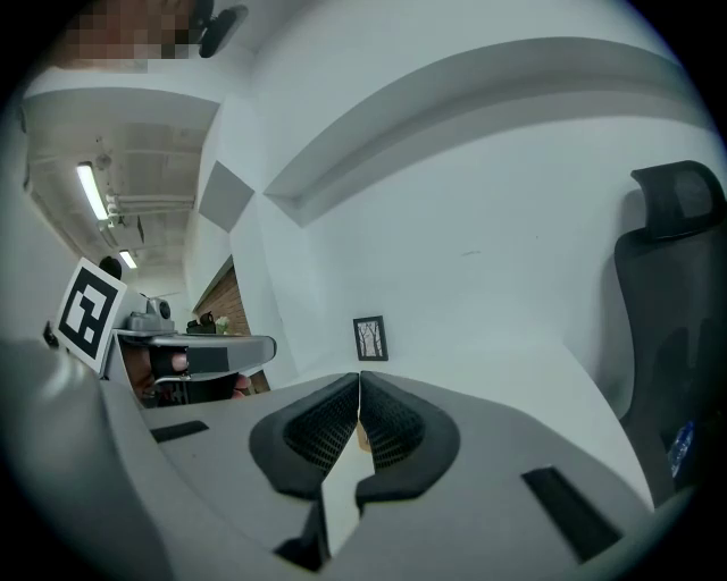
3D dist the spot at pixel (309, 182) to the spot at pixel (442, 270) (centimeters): 59.6
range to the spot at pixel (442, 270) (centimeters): 43.7
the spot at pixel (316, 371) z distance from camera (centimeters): 57.0
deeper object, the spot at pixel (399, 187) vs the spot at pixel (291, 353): spot at pixel (291, 353)
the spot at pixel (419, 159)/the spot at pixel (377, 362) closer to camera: spot at pixel (419, 159)
